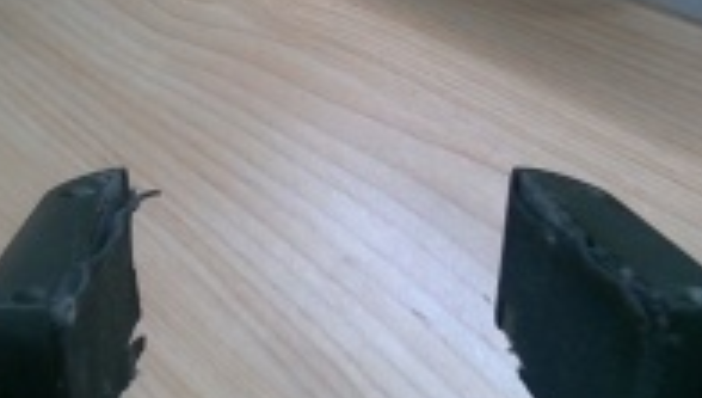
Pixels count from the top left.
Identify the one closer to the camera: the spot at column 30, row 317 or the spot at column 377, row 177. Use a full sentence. Between the spot at column 30, row 317 and the spot at column 377, row 177, the one more in the foreground is the spot at column 30, row 317.
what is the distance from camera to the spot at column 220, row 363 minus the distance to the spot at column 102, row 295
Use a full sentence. The spot at column 220, row 363 is more remote from the camera than the spot at column 102, row 295 by 12.9 centimetres.
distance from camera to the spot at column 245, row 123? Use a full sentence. Measured from the camera, the spot at column 245, row 123 is 24.9 centimetres away.
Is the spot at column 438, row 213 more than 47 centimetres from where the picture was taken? Nope
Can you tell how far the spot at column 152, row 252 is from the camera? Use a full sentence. Along the camera's viewing axis, the spot at column 152, row 252 is 23.1 centimetres out.
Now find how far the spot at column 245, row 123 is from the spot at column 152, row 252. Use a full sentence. The actual distance between the spot at column 152, row 252 and the spot at column 245, row 123 is close to 5.1 centimetres.
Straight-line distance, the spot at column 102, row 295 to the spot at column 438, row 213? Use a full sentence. The vector from the spot at column 102, row 295 to the spot at column 438, row 213 has a length of 14.7 centimetres.
